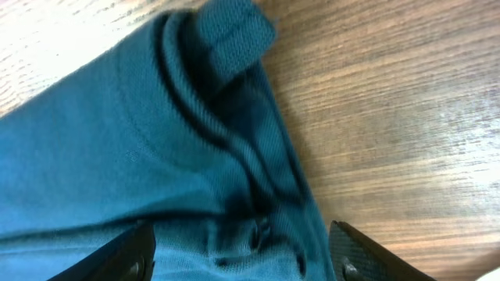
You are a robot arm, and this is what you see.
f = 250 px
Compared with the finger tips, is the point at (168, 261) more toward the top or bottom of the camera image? The point at (168, 261) is closer to the bottom edge than the finger tips.
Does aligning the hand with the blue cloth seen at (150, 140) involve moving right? no
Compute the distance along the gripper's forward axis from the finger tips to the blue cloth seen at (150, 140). I'd say 0.6 cm.
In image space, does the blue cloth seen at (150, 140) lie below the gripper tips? No.
